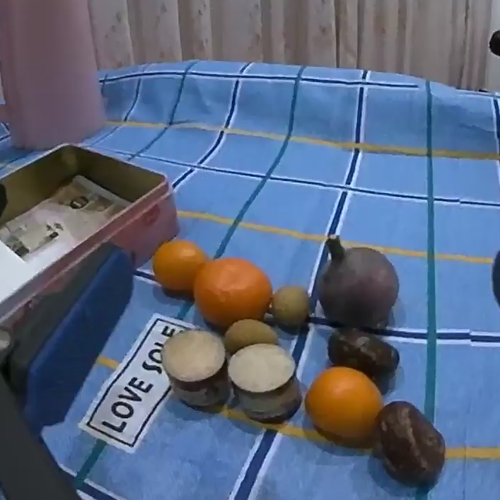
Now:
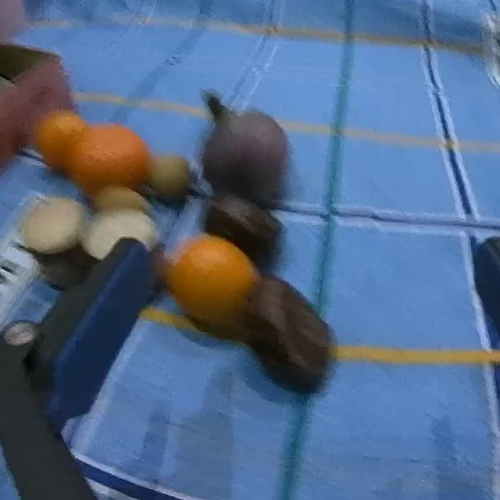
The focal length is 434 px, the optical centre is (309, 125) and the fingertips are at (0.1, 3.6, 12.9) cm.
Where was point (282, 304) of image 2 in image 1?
[410, 423]
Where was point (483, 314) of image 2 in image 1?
out of view
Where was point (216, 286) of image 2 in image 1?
[349, 408]
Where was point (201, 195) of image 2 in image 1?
[319, 321]
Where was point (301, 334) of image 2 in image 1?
[427, 446]
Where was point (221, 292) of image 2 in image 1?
[354, 413]
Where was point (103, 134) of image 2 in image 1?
[226, 266]
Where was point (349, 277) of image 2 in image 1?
[451, 391]
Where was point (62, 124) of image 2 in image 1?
[181, 252]
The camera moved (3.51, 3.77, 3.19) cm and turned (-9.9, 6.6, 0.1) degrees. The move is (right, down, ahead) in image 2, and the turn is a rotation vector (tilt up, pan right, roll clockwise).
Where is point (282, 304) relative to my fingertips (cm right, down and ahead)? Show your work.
In image 1: (410, 423)
Lens distortion: too large to triangulate
Depth ≈ 14.2 cm
Right of the camera ≈ -1.0 cm
Down from the camera ≈ 6.3 cm
From the fingertips = (right, down, depth) − fingertips = (-1.0, 6.3, 14.2) − (0.1, 3.6, 12.9) = (-1.1, 2.7, 1.3) cm
Is that point where the fingertips would close? no
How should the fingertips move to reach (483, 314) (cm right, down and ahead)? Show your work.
In image 1: out of view, so can't triangulate
Depth ≈ 16.8 cm
Right of the camera ≈ 7.7 cm
Down from the camera ≈ 8.4 cm
From the fingertips = (right, down, depth) − fingertips = (7.7, 8.4, 16.8) − (0.1, 3.6, 12.9) = (7.6, 4.8, 3.9) cm
Is that point where the fingertips would close? no
